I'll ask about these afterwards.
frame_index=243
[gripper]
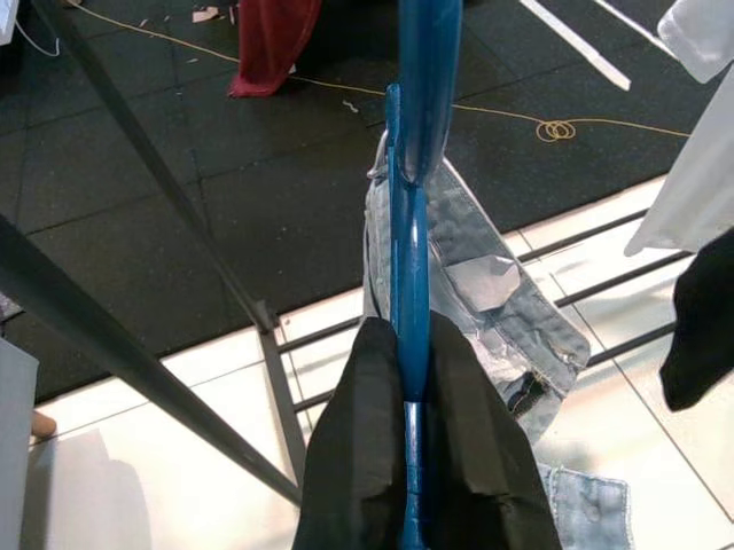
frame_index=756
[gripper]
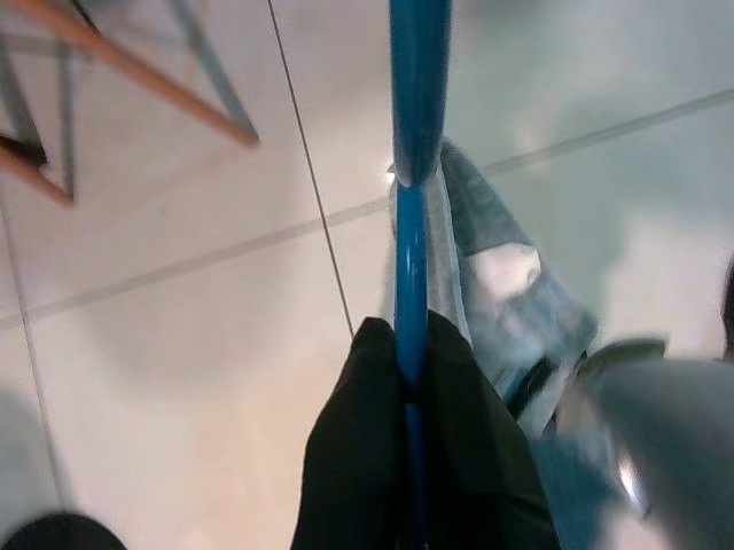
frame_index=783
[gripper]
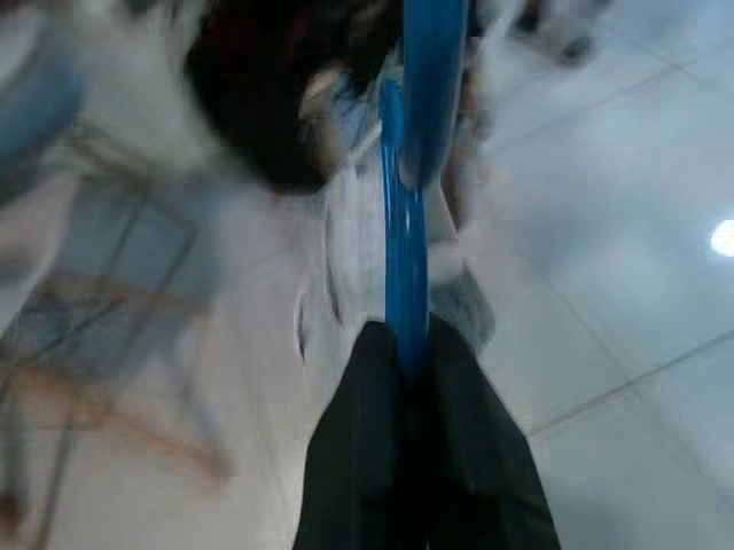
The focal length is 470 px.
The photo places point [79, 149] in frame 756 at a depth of 72 centimetres.
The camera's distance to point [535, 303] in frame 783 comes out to 82 centimetres.
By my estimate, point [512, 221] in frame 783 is 91 centimetres from the camera.
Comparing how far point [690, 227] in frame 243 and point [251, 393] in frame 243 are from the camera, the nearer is point [690, 227] in frame 243.
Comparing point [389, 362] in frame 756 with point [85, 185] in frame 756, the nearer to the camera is point [389, 362] in frame 756.
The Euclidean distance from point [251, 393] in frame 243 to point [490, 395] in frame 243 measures 86 centimetres.
